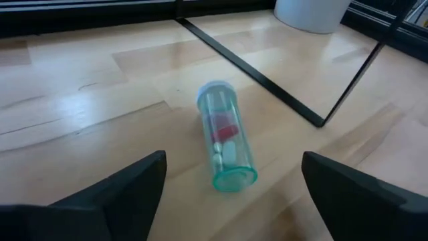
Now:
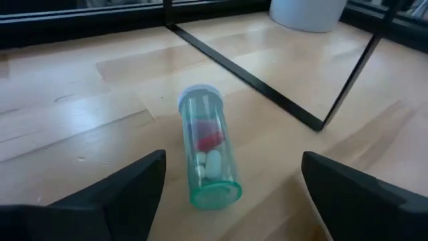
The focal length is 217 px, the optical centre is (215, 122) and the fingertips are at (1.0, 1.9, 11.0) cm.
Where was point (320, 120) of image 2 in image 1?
[322, 118]
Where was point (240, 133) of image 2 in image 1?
[249, 126]
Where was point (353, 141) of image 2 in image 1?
[350, 138]
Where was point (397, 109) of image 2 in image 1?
[389, 110]
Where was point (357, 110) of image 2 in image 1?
[354, 110]
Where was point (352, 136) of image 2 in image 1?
[349, 134]
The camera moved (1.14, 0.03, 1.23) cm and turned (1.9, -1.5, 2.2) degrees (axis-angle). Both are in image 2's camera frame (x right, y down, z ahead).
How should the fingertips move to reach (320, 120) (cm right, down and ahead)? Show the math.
Same point in image 1: (322, 118)
Lens distortion: small
With the camera's turn undone = (322, 118) rotated by (-1.9, 1.5, -2.2) degrees = (329, 121)
Disparity in x = 329 - 320 = 9 px, too small to triangulate
Depth by eye ~ 13.8 cm
Right of the camera = (x - centre x) * depth / focal length = (320 - 215) * 13.8 / 217 = 6.7 cm
Down from the camera = (y - centre y) * depth / focal length = (120 - 122) * 13.8 / 217 = -0.1 cm
From the fingertips = (right, down, depth) - fingertips = (6.7, -0.1, 13.8) - (1.0, 1.9, 11.0) = (5.7, -2.0, 2.8) cm
Would closing now pinch that exact spot? no
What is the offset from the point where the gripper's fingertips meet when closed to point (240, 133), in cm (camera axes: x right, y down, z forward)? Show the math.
Same point in image 1: (249, 126)
Lens distortion: small
With the camera's turn undone = (249, 126) rotated by (-1.9, 1.5, -2.2) degrees = (255, 132)
Disparity in x = 255 - 240 = 15 px
Pixels from centre = 255 - 215 = 40 px
Depth = (focal length * move right - pixels from centre * move ahead) / disparity = (217 * 1.14 - 40 * 1.23) / 15 = (247.38 - 49.2) / 15 = 198.18 / 15 = 13.2 cm
Right of the camera = (x - centre x) * depth / focal length = (240 - 215) * 13.2 / 217 = 1.5 cm
Down from the camera = (y - centre y) * depth / focal length = (133 - 122) * 13.2 / 217 = 0.7 cm
From the fingertips = (right, down, depth) - fingertips = (1.5, 0.7, 13.2) - (1.0, 1.9, 11.0) = (0.5, -1.2, 2.2) cm
Would closing now pinch that exact spot? no
